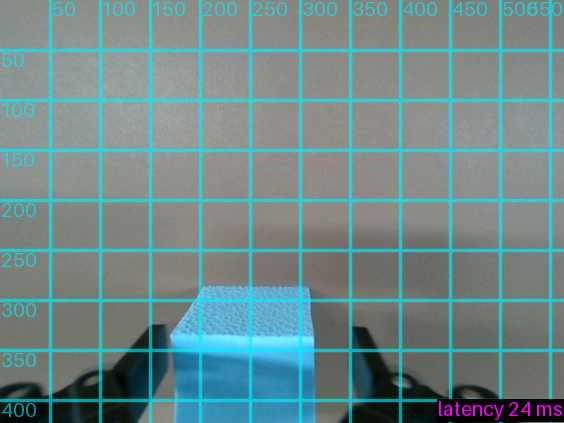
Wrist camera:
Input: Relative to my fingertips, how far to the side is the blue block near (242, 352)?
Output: Left by 0.6 cm.
